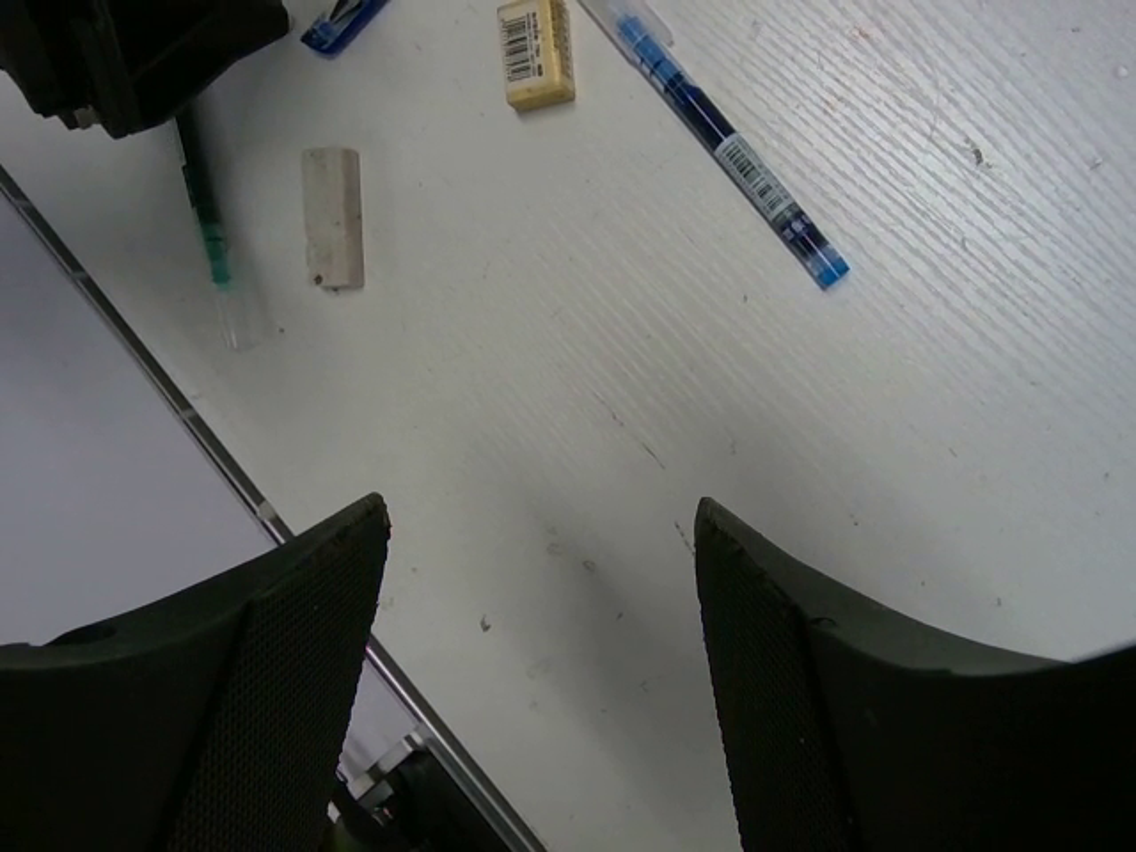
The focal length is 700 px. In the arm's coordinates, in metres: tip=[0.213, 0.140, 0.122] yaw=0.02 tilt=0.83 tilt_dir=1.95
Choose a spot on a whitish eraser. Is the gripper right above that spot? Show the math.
Whitish eraser: at (551, 57)
Where the gripper would land: (661, 447)
Offset right in the image ≈ -0.037 m
Offset up in the image ≈ 0.134 m
Image right, in the arm's axes = (cos(yaw), sin(yaw)) = (cos(0.02), sin(0.02)) = (1.000, 0.020)
Image up, in the arm's axes = (-sin(yaw), cos(yaw)) = (-0.020, 1.000)
Move = offset right * image right + offset up * image up = -0.037 * (1.000, 0.020) + 0.134 * (-0.020, 1.000) = (-0.040, 0.133) m
New position = tip + move = (0.213, 0.140) + (-0.040, 0.133) = (0.173, 0.273) m
Distance to move = sqrt((-0.040)^2 + 0.133^2) = 0.139 m
Lined up (within 0.02 m)? 0.139 >= 0.02, so no
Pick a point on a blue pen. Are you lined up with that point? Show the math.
Blue pen: at (703, 119)
Where the gripper would land: (661, 447)
Offset right in the image ≈ 0.014 m
Offset up in the image ≈ 0.110 m
Image right, in the arm's axes = (cos(yaw), sin(yaw)) = (cos(0.02), sin(0.02)) = (1.000, 0.020)
Image up, in the arm's axes = (-sin(yaw), cos(yaw)) = (-0.020, 1.000)
Move = offset right * image right + offset up * image up = 0.014 * (1.000, 0.020) + 0.110 * (-0.020, 1.000) = (0.012, 0.110) m
New position = tip + move = (0.213, 0.140) + (0.012, 0.110) = (0.225, 0.250) m
Distance to move = sqrt(0.012^2 + 0.110^2) = 0.111 m
Lined up (within 0.02 m)? 0.111 >= 0.02, so no
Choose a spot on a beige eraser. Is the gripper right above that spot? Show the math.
Beige eraser: at (332, 196)
Where the gripper would land: (661, 447)
Offset right in the image ≈ -0.133 m
Offset up in the image ≈ 0.095 m
Image right, in the arm's axes = (cos(yaw), sin(yaw)) = (cos(0.02), sin(0.02)) = (1.000, 0.020)
Image up, in the arm's axes = (-sin(yaw), cos(yaw)) = (-0.020, 1.000)
Move = offset right * image right + offset up * image up = -0.133 * (1.000, 0.020) + 0.095 * (-0.020, 1.000) = (-0.135, 0.092) m
New position = tip + move = (0.213, 0.140) + (-0.135, 0.092) = (0.078, 0.232) m
Distance to move = sqrt((-0.135)^2 + 0.092^2) = 0.163 m
Lined up (within 0.02 m)? 0.163 >= 0.02, so no
